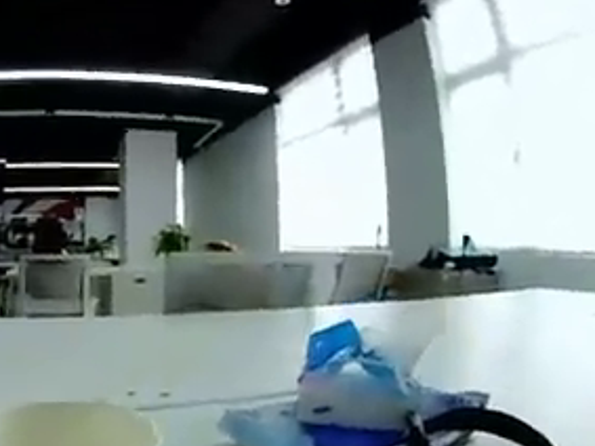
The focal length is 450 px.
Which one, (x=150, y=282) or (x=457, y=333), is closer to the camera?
(x=457, y=333)

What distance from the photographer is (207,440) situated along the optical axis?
0.32 meters

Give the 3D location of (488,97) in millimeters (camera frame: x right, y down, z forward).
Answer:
(1369, -847, 2788)

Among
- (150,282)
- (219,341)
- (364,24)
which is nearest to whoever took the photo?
(219,341)

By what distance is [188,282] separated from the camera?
48.04 inches

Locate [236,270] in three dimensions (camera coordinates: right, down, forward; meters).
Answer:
(-0.174, 0.135, 1.259)

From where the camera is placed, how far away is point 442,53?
3.15 m

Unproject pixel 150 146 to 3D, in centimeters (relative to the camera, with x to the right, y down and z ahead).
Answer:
(-185.1, -100.8, 542.9)

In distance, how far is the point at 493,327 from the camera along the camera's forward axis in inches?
34.12

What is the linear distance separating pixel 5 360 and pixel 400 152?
335.8cm

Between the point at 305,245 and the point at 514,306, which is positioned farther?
the point at 305,245

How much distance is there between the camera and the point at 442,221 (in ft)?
10.14

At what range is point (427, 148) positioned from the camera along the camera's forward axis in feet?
10.61

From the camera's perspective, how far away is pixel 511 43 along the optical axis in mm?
2557

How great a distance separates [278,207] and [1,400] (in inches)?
189.39

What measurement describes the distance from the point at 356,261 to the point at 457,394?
2.56 meters

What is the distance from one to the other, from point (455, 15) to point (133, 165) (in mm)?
4154

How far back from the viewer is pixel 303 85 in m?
4.88

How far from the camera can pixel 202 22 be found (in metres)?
4.01

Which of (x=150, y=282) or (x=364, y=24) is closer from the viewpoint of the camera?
(x=150, y=282)

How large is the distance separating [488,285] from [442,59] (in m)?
1.68

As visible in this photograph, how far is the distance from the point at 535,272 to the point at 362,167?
1.98 metres

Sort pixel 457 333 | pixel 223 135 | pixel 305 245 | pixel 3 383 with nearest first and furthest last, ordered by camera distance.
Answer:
pixel 3 383 → pixel 457 333 → pixel 305 245 → pixel 223 135
